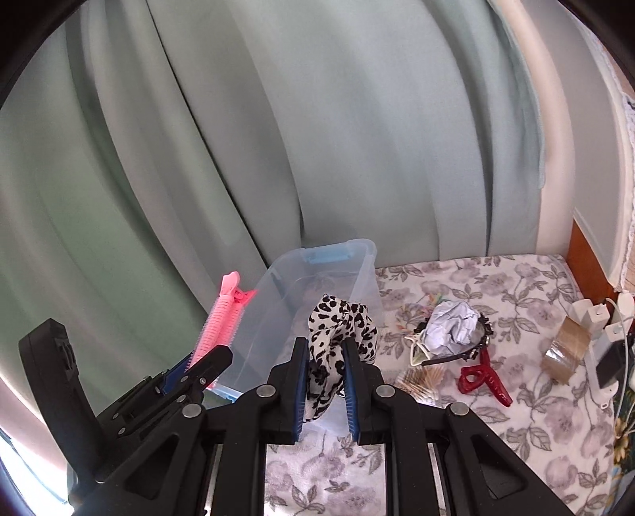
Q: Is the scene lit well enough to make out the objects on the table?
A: Yes, the lighting is soft and bright enough to see them.
Q: Identify the one closer to the camera: the leopard-print scrunchie located at (x=337, y=337) or the surface at (x=498, y=347).
A: The leopard-print scrunchie located at (x=337, y=337).
Q: Please determine how far apart the leopard-print scrunchie located at (x=337, y=337) and the spot located at (x=472, y=351) are.
A: 26.4 cm.
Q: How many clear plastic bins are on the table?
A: There is one clear plastic bin.
Q: How far into the scene is the spot located at (x=472, y=351), counting from the camera?
A: 28.0 cm.
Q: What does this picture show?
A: A black robotic gripper holds a black-and-white spotted fabric item by a clear plastic bin on a floral-covered surface, with a pink object, a red-handled tool and other small items nearby and a pale green curtain behind.
